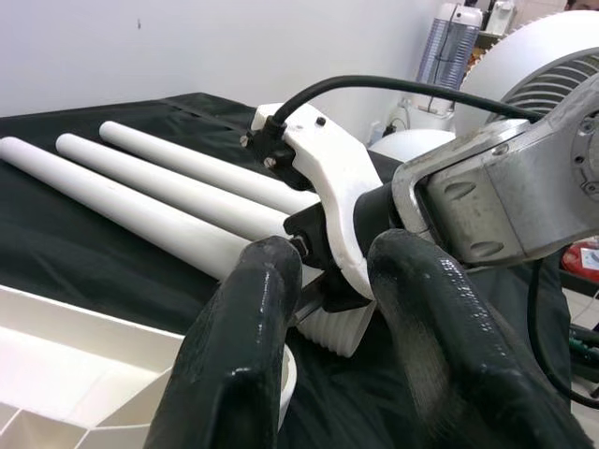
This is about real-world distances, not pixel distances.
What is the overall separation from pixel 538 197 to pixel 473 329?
111 millimetres

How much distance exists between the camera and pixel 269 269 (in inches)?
3.03

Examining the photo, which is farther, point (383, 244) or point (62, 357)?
point (62, 357)

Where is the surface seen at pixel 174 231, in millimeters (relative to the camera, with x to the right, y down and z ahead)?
(-101, 6, 313)

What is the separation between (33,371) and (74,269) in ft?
0.313

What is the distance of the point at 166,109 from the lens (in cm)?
63.3

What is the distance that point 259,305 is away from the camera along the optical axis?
66mm

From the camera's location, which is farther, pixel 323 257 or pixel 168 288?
pixel 168 288

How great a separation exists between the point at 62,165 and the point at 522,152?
1.278 feet

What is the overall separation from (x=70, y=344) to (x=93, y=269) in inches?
3.14

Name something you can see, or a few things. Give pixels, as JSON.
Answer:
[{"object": "white fan", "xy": [553, 57]}]

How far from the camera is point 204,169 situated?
0.410 metres

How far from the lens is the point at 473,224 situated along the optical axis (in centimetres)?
15.9

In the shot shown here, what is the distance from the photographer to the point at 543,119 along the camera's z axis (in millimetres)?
149

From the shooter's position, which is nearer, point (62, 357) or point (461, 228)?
point (461, 228)

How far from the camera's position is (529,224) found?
150mm

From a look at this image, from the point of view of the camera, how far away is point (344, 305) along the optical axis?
210 millimetres

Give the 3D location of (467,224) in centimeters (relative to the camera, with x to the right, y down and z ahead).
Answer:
(7.0, 0.0, 16.0)
